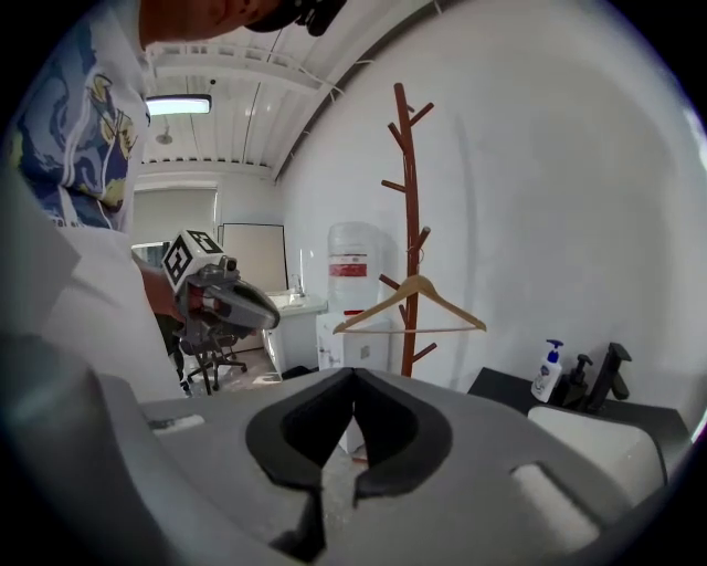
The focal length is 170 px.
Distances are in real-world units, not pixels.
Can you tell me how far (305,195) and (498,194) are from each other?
5.851ft

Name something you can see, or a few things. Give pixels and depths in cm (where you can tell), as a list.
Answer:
- hanger [409,305]
- rack [411,220]: 40.8 cm

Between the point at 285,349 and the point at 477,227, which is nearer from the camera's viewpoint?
the point at 477,227

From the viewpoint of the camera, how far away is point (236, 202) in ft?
7.914

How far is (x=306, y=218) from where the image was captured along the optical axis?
168.5 centimetres

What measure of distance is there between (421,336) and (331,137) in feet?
5.454

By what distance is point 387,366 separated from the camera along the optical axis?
85.6cm

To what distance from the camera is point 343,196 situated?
1098 mm

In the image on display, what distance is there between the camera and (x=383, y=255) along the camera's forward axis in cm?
84.3

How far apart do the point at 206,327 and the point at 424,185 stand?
32.08 inches

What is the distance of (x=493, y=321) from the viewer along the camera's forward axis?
45.6 cm

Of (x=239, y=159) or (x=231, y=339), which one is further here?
(x=239, y=159)

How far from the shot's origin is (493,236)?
438 mm

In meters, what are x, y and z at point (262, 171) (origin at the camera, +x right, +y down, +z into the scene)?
(-1.742, -2.108, 2.569)

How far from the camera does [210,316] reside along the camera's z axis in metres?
0.195

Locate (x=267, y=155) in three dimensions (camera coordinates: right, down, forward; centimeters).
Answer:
(-149.2, -220.4, 226.0)

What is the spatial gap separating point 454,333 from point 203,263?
2.422 feet

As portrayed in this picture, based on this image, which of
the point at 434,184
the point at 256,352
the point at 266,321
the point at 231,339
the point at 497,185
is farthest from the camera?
the point at 256,352
